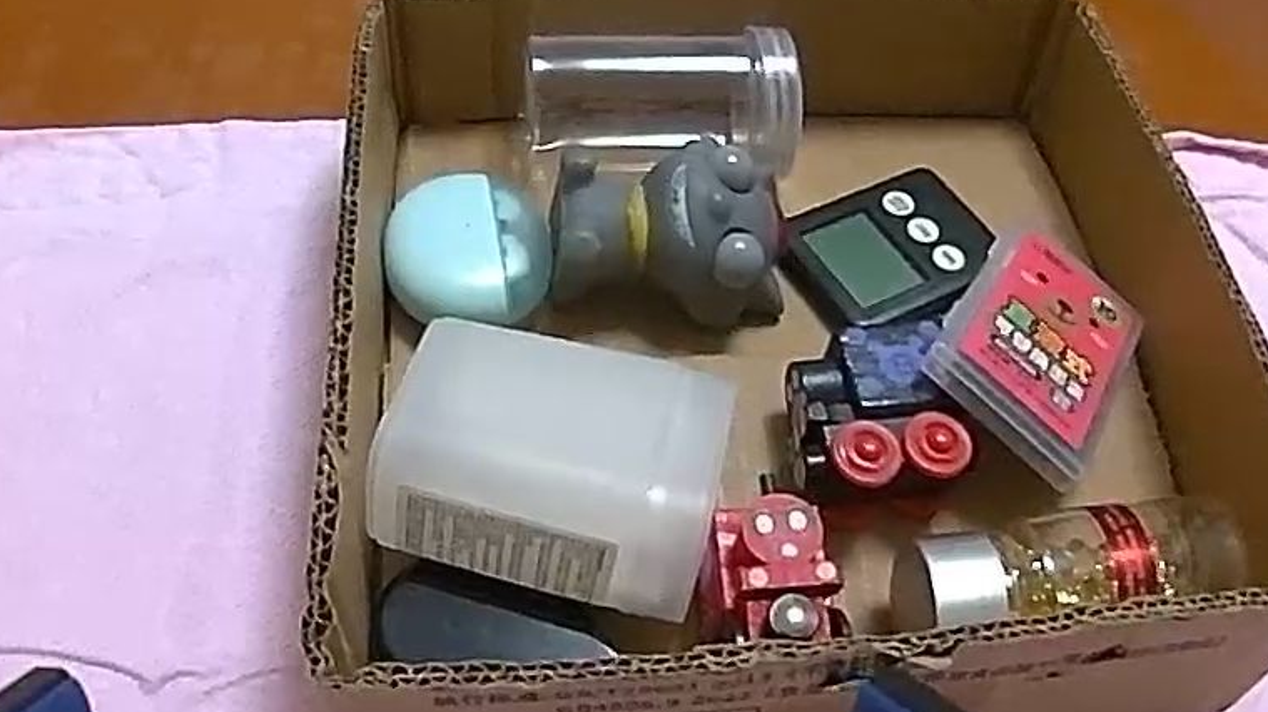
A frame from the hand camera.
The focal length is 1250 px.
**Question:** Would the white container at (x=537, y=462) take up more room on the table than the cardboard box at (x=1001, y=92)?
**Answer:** no

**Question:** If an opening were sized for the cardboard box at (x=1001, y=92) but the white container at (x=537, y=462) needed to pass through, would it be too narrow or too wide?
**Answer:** too wide

